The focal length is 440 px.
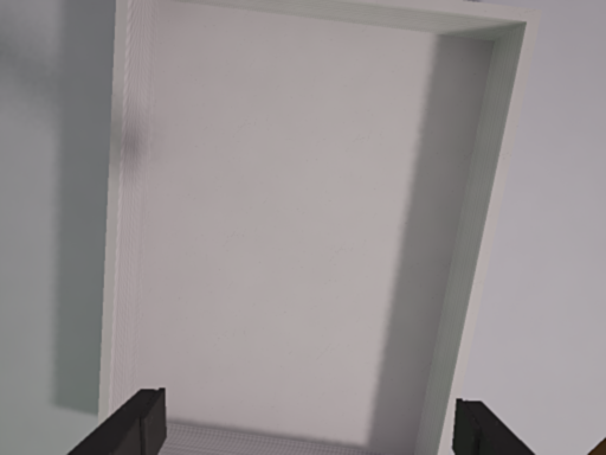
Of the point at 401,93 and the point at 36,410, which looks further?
the point at 36,410

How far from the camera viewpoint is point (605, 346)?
0.296 meters

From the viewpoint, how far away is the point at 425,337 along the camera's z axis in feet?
0.973

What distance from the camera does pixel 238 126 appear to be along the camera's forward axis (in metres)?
0.276

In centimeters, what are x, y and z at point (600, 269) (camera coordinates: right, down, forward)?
(19.2, 2.7, 28.7)

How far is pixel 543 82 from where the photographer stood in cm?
26.7

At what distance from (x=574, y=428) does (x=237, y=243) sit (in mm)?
265

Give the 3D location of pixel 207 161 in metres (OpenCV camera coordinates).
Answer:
(-0.060, -0.042, 0.281)

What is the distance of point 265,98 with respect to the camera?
10.74 inches

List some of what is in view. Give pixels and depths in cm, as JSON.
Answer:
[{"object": "tray", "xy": [304, 216], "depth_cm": 28.5}]

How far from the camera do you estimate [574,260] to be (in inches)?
11.27

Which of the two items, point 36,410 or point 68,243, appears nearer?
point 68,243

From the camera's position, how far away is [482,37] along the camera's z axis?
0.257m

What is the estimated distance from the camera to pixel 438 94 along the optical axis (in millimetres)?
268

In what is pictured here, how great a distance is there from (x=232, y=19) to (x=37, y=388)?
0.287m

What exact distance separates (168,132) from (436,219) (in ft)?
0.582

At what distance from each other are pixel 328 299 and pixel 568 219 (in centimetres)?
16.1
